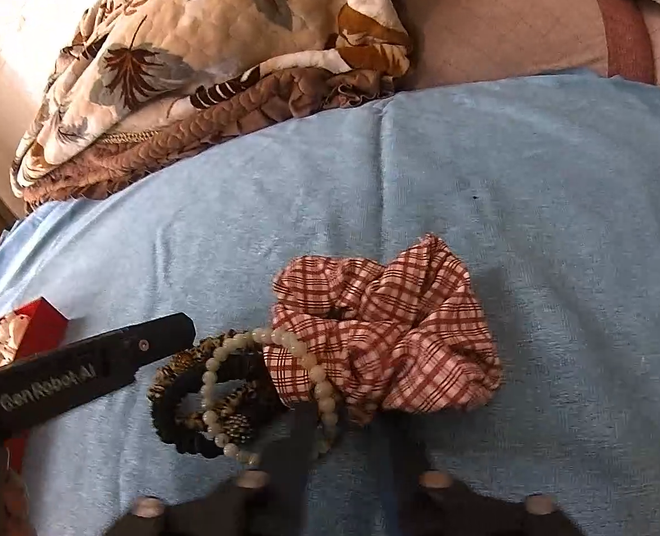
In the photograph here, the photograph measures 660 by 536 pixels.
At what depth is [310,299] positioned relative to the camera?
0.13 meters

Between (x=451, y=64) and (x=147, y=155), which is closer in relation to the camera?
(x=451, y=64)

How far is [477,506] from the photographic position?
0.06m

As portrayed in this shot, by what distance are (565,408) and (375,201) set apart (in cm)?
14.9

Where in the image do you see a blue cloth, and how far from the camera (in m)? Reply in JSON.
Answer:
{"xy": [569, 328], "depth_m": 0.112}

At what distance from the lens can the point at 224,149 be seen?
0.35 m

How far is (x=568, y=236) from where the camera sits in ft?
0.46

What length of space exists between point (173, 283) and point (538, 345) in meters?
0.21

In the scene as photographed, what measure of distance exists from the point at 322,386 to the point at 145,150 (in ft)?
1.35

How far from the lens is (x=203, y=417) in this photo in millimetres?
127

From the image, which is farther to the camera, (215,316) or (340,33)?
(340,33)

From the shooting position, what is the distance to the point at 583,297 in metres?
0.12

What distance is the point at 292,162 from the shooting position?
26.9cm

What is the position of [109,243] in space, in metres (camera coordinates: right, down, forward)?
(-0.224, -0.033, 0.303)

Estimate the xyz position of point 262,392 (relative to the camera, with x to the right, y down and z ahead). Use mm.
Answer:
(-27, 49, 131)

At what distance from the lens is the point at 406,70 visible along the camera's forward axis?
12.61 inches

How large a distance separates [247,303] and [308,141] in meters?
0.18

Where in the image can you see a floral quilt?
(231, 19)
